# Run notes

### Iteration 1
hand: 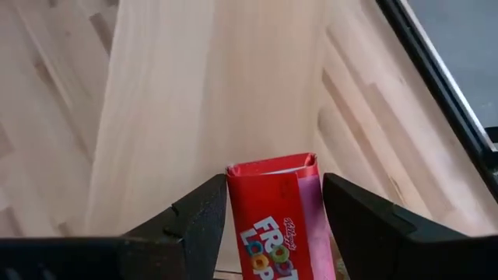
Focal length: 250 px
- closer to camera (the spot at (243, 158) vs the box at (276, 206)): the box at (276, 206)
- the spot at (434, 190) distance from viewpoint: 38.1 cm
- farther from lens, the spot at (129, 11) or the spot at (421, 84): the spot at (421, 84)

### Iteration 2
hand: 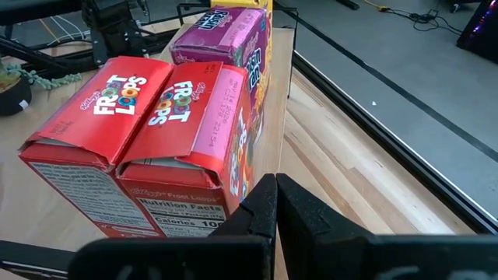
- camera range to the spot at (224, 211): 10.2 cm
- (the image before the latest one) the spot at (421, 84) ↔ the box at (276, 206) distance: 40.2 cm
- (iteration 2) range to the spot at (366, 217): 35.9 cm
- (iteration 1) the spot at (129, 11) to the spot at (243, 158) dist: 17.7 cm
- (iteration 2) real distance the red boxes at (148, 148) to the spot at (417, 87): 231.0 cm
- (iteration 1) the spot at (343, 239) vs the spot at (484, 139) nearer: the spot at (343, 239)
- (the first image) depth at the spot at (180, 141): 23.0 cm
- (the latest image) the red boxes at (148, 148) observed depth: 9.3 cm
